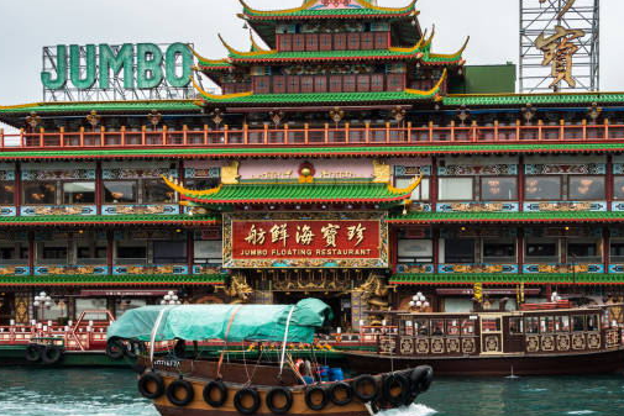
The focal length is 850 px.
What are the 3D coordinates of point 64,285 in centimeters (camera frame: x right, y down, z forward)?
(-1330, 419, 4575)

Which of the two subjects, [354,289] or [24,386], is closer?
[24,386]

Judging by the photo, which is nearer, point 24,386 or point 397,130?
point 24,386

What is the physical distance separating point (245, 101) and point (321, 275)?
11023mm

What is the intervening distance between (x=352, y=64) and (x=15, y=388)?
2588cm

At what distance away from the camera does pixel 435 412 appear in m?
28.1

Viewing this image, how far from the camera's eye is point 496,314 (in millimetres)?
35237

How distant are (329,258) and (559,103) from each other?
15799 millimetres

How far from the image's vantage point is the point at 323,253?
43.6 m

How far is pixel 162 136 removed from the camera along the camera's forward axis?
47279 millimetres

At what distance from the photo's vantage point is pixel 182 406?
27.2 meters

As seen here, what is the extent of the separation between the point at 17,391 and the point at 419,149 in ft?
75.0

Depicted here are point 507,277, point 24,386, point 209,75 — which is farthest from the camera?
point 209,75

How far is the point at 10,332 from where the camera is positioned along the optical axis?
40292 mm

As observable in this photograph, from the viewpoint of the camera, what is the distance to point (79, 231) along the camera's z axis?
4712 centimetres

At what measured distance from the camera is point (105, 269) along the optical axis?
46566 millimetres

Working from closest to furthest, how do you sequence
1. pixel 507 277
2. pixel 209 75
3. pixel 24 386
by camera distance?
pixel 24 386
pixel 507 277
pixel 209 75

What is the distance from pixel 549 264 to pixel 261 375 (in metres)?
21.7

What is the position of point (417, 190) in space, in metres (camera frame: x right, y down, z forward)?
(5.62, -0.93, 45.21)

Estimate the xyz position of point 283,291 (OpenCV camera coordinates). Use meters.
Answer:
(-1.51, 4.46, 44.96)

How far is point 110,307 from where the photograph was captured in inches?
1827

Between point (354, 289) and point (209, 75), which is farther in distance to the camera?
point (209, 75)

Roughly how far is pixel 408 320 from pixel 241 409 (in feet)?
36.3
